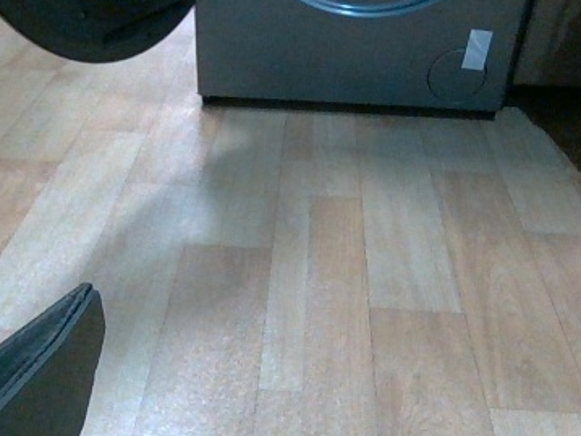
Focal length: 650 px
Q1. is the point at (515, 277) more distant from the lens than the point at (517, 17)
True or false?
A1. False.

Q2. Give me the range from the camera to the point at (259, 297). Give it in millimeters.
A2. Approx. 864 millimeters.

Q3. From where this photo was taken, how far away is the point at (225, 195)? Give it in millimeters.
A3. Approx. 1039 millimeters.

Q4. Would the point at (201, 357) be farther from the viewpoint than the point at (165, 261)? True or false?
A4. False.

